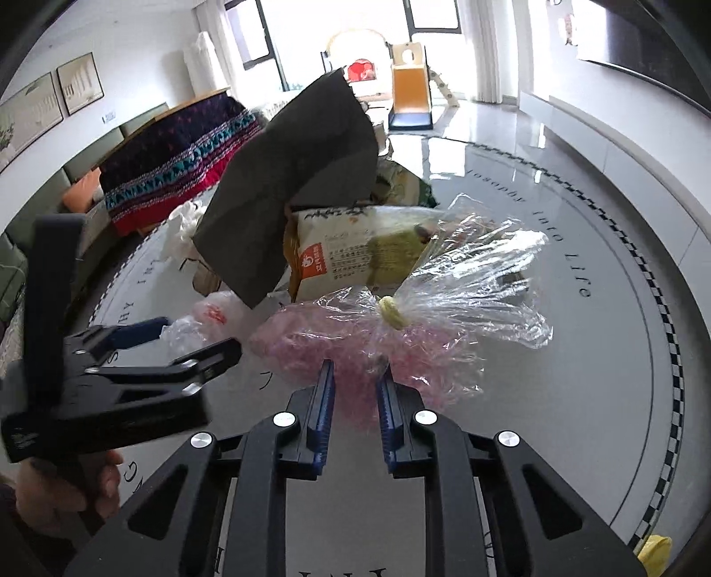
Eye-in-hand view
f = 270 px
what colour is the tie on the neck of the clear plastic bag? pale yellow
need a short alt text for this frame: Robot gripper facing a pile of bags and packages on a round table in a bright living room.
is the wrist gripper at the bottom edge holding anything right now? No, its jaws are open with nothing gripped between them.
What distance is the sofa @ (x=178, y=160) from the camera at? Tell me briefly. Roughly 98.9 cm from the viewpoint.
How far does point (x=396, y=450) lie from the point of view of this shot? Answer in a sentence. That's 6.7 cm.
